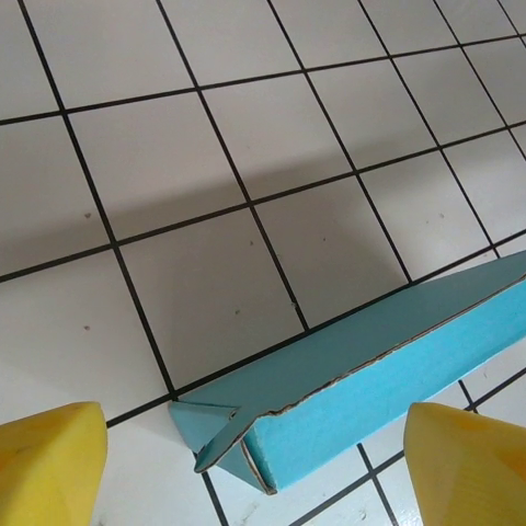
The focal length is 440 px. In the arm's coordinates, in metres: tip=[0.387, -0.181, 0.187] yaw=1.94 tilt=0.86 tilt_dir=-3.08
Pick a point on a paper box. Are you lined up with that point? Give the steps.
Paper box: at (279, 437)
Spot straight below the gripper: (152, 424)
Error right in the picture ≈ 0.025 m
Error up in the picture ≈ -0.004 m
Picture right, in the arm's axes = (cos(yaw), sin(yaw)) = (cos(1.94), sin(1.94)) = (-0.361, 0.933)
Picture up, in the arm's axes = (-sin(yaw), cos(yaw)) = (-0.933, -0.361)
Move = error right × picture right + error up × picture up = 0.025 × (-0.361, 0.933) + (-0.004) × (-0.933, -0.361) = (-0.005, 0.025) m
New position = tip + move = (0.387, -0.181) + (-0.005, 0.025) = (0.382, -0.156) m
Length of the move = √((-0.005)² + 0.025²) = 0.025 m
Lined up (within 0.02 m)? 0.025 ≥ 0.02, so no
